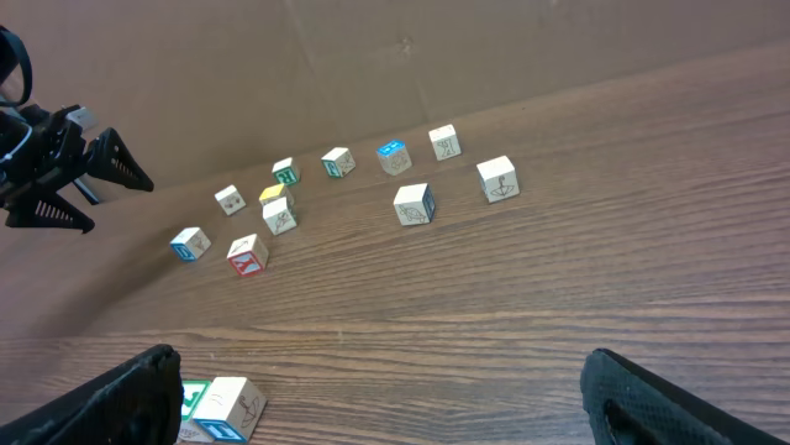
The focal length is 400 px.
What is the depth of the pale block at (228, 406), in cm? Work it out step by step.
Actual size ≈ 4.0 cm
Endpoints: (205, 395), (257, 421)
Apparent size = √((257 - 205)² + (421 - 395)²) = 58 px
Depth = focal length × actual size / apparent size = 400 × 4.0 / 58 = 27.6 cm
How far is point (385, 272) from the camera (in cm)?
36.1
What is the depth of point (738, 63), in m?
0.431
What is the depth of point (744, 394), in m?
0.193
